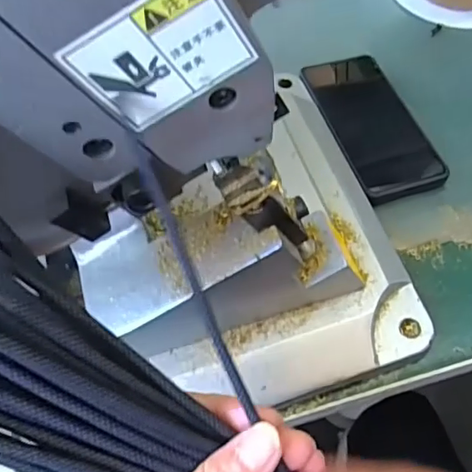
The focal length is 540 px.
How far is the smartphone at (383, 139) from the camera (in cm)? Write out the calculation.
Opposite edges: (339, 60), (414, 194)
Physical span parallel to the image plane ~ 13.5 cm
Apparent span = sqrt((414 - 339)**2 + (194 - 60)**2) = 154 px
Depth = focal length * physical span / apparent span = 540 * 13.5 / 154 = 47.3 cm
